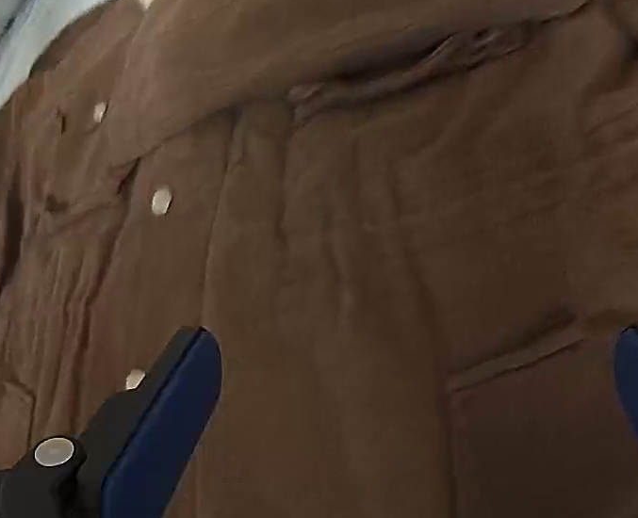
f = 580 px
<question>Estimate depth: the spot at 78,119. Report lengths in cm. Answer in a sentence.</question>
<answer>I'd estimate 46.6 cm.</answer>
<question>Compared with the spot at 199,139, is the spot at 624,304 farther from the camera? True or false?</question>
<answer>False</answer>
<question>For the spot at 248,382 and the spot at 590,432, how much farther from the camera is the first? Report lengths in cm. Tell me briefly.</question>
<answer>9.5 cm, approximately.</answer>
<question>Need depth of the spot at 283,131 from the camera. Report lengths in cm. Tell me briefly.</question>
<answer>Maybe 29.4 cm.</answer>
